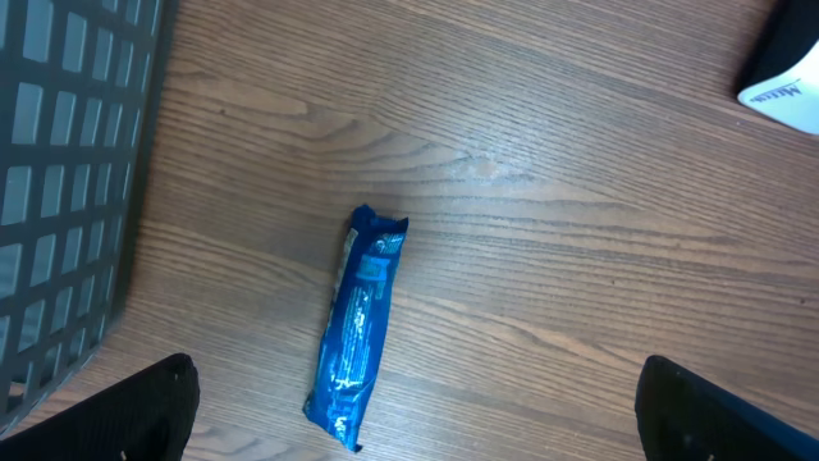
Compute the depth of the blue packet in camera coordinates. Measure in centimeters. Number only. 30.8
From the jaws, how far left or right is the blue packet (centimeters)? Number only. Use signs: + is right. -4.2
